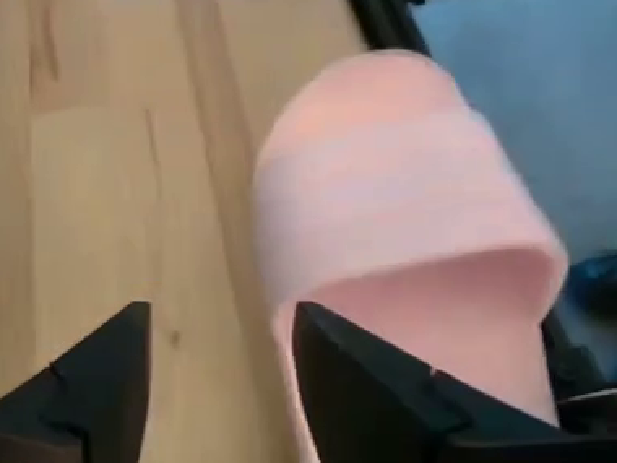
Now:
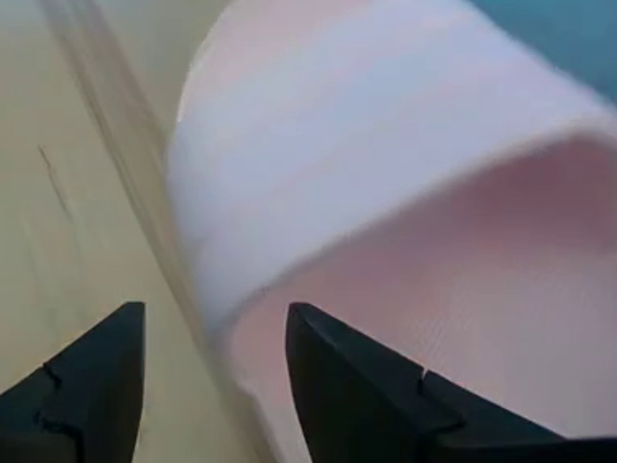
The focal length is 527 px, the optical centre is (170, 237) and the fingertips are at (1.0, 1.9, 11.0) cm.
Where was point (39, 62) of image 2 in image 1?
[160, 36]
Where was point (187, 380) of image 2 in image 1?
[217, 328]
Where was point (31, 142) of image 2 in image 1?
[140, 101]
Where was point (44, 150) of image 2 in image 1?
[149, 111]
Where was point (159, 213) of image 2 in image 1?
[229, 196]
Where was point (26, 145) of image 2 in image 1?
[135, 102]
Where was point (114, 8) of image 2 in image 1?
[232, 13]
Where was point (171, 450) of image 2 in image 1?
[192, 371]
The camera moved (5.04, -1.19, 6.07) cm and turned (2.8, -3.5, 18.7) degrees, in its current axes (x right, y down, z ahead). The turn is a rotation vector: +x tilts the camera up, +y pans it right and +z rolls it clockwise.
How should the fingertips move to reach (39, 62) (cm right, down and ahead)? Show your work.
In image 1: (160, 36)
Lens distortion: small
Corrected for the turn = (160, 36) rotated by (-2.8, 3.5, -18.7) degrees = (133, 73)
Shift in x = 133 − 39 = 94 px
Pixels from centre = 133 − 170 = -37 px
Depth = (focal length × move right − pixels from centre × move ahead) / shift = (527 × 5.04 − (-37) × 6.07) / 94 = (2656.08 − (-224.59)) / 94 = 2880.67 / 94 = 30.6 cm
Right of the camera = (x − centre x) × depth / focal length = (39 − 170) × 30.6 / 527 = -7.6 cm
Down from the camera = (y − centre y) × depth / focal length = (62 − 237) × 30.6 / 527 = -10.2 cm
Offset = (right, down, depth) − fingertips = (-7.6, -10.2, 30.6) − (1.0, 1.9, 11.0) = (-8.6, -12.1, 19.6) cm
Between the fingers? no
